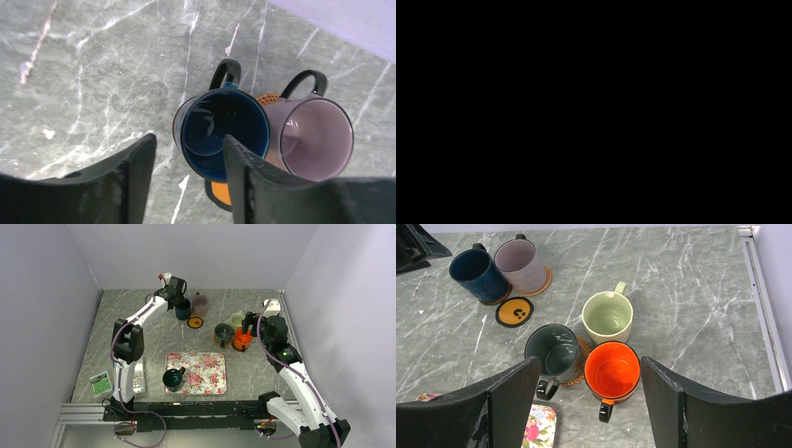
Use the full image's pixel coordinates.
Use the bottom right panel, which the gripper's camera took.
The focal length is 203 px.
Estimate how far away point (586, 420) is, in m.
0.370
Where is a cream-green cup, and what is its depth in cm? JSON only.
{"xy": [608, 317], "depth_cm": 41.7}
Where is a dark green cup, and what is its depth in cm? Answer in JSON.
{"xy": [552, 350], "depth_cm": 39.3}
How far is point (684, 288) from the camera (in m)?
0.454
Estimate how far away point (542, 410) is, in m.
0.380
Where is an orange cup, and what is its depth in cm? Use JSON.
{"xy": [611, 370], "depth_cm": 38.5}
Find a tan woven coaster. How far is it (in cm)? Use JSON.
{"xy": [544, 275], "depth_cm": 47.1}
